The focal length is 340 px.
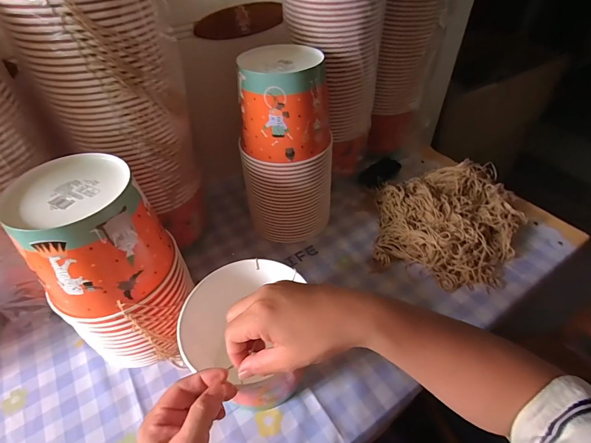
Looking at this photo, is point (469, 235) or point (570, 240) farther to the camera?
point (570, 240)

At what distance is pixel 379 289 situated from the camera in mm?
584

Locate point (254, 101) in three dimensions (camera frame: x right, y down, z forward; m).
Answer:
(-0.060, -0.175, 0.493)

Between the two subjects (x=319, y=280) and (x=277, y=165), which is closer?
(x=277, y=165)

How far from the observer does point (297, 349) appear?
263 millimetres

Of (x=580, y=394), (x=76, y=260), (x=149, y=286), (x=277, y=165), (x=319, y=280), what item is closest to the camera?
(x=580, y=394)

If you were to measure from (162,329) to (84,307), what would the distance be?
0.348 ft

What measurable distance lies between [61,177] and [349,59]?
454 mm

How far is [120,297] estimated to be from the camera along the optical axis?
39.1cm

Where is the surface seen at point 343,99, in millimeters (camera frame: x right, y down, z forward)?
(86, -221, 610)

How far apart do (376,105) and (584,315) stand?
0.69 meters

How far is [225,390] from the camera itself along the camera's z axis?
0.31m

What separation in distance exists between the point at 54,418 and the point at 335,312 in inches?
17.48

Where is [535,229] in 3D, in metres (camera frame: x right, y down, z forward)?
(0.490, 0.016, 0.689)

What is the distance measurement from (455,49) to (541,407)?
1.04 m

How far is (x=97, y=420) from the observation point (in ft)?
1.48

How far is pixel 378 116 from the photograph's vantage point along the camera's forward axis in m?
0.75

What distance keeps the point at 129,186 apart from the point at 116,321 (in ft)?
0.55

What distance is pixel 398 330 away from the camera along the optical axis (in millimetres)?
276

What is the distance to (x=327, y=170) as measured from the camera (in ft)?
2.02

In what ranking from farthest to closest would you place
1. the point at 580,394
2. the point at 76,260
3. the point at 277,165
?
the point at 277,165 > the point at 76,260 > the point at 580,394

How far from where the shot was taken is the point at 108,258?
0.36 m
